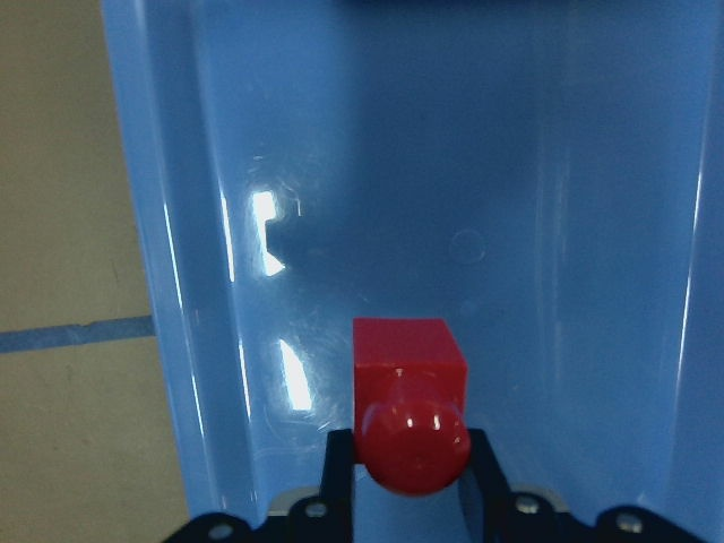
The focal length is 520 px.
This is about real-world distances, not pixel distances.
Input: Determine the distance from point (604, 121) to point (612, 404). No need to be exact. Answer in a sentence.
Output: It's about 14 centimeters.
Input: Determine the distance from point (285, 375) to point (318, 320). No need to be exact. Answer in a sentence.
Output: It's about 3 centimeters.
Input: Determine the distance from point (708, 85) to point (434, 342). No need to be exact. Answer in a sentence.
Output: It's about 17 centimeters.
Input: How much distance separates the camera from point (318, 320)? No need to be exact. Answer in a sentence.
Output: I'd estimate 24 centimeters.
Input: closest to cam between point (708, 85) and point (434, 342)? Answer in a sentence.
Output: The closer one is point (434, 342).
